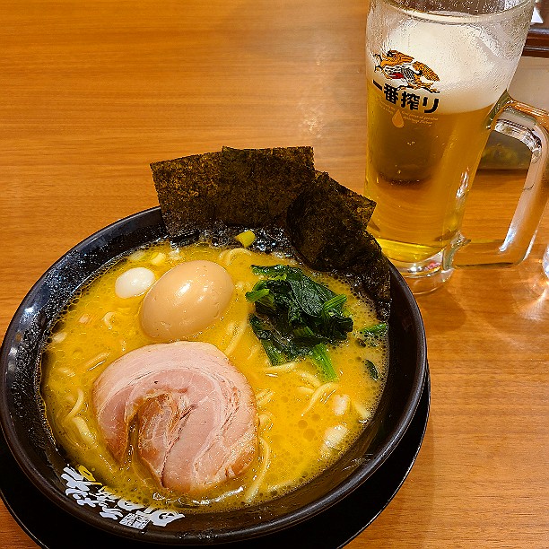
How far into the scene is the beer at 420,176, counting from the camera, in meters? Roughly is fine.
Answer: Relative to the camera, the beer at 420,176 sits at a depth of 0.56 meters.
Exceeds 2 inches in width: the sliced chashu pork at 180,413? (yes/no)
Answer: Yes.
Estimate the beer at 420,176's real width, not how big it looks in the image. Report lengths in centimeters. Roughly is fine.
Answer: In reality, the beer at 420,176 is 6 centimeters wide.
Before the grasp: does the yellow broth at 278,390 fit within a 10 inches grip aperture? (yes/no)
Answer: Yes.
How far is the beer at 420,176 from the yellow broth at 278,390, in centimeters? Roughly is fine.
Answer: Straight-line distance, the beer at 420,176 to the yellow broth at 278,390: 16 centimeters.
